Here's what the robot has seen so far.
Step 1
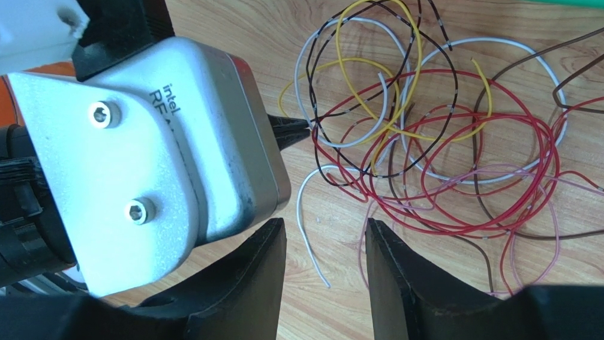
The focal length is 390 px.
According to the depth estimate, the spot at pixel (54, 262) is 15.0 cm from the camera.
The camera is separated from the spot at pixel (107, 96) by 7.7 cm.
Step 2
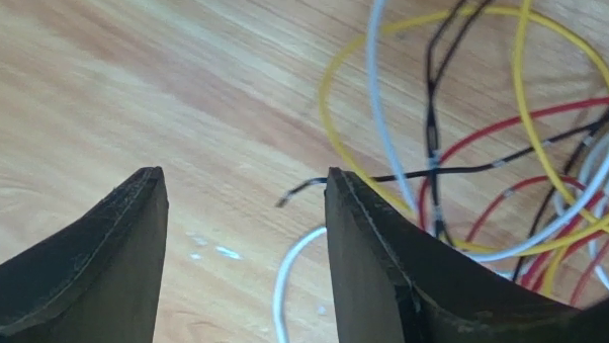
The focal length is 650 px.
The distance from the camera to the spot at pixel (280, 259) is 23.2 cm.
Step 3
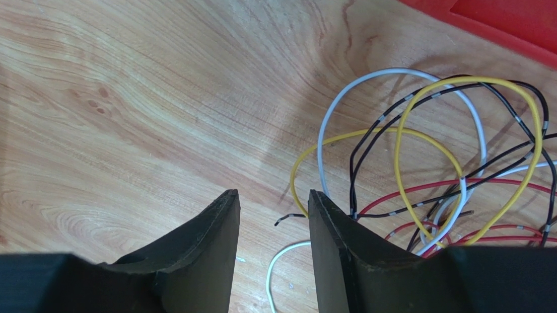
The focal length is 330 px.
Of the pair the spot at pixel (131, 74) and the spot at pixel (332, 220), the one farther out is the spot at pixel (131, 74).
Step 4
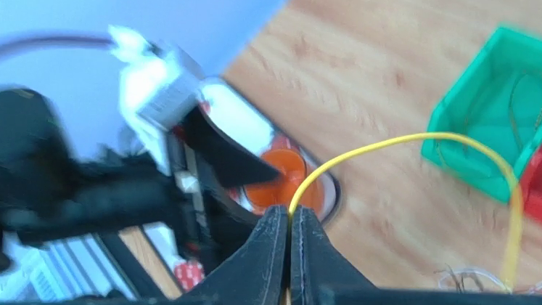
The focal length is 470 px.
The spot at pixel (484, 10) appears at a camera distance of 67.8 cm.
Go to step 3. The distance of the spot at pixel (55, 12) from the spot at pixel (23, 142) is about 8.9 cm.
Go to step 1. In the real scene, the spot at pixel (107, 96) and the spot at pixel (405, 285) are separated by 7.0 cm, point to point.
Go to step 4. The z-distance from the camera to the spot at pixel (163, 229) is 72.7 cm.
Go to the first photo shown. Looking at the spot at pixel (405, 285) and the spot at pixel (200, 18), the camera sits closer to the spot at pixel (405, 285).
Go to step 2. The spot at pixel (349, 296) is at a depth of 11.2 cm.
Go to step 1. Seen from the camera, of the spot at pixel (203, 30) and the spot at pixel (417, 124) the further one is the spot at pixel (203, 30).
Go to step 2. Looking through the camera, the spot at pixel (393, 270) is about 8.8 cm away.
